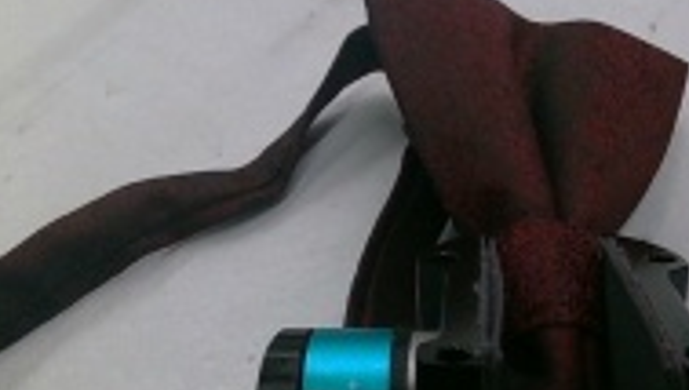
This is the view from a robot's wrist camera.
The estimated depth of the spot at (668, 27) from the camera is 16 centimeters.
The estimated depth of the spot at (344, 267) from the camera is 14 centimeters.
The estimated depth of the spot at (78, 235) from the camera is 16 centimeters.
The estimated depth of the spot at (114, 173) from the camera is 17 centimeters.
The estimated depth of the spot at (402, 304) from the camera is 12 centimeters.
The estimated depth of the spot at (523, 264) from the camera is 10 centimeters.
